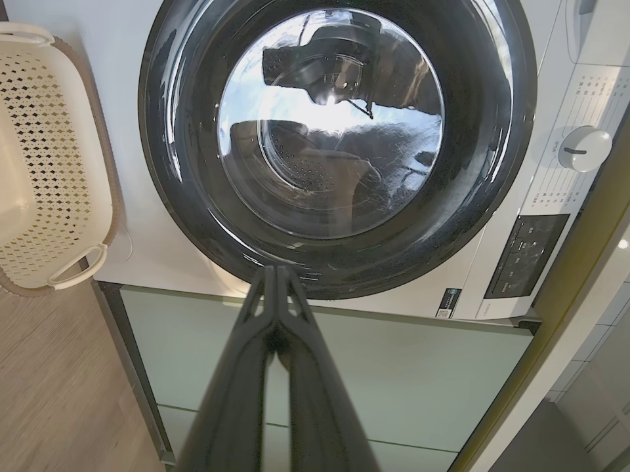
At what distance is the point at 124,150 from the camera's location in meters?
0.458

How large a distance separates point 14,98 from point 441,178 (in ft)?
2.011

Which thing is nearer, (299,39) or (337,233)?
(299,39)

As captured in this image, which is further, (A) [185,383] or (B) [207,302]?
(A) [185,383]

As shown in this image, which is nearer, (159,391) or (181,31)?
(181,31)

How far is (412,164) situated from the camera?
45.7 cm

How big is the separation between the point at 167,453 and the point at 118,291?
726 mm

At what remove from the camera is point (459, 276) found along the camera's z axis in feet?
1.730

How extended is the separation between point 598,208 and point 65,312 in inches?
35.45

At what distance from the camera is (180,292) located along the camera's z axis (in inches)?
23.57

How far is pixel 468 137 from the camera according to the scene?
416mm

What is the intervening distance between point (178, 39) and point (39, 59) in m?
0.189

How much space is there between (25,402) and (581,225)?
0.939 meters

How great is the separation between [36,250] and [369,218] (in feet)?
1.622

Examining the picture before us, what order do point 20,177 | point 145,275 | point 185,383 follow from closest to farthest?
point 20,177 < point 145,275 < point 185,383

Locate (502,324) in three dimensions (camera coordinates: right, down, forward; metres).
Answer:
(0.313, 0.150, 0.575)

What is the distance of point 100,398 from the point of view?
0.699 m

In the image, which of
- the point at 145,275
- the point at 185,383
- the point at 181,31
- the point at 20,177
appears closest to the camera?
the point at 181,31

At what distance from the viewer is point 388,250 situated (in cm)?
48.5

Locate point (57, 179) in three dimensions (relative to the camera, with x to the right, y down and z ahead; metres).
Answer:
(-0.409, -0.089, 0.458)

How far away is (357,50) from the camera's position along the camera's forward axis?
0.396 metres

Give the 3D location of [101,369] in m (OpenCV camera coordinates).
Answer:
(-0.497, 0.315, 0.694)

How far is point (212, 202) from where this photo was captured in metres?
0.454
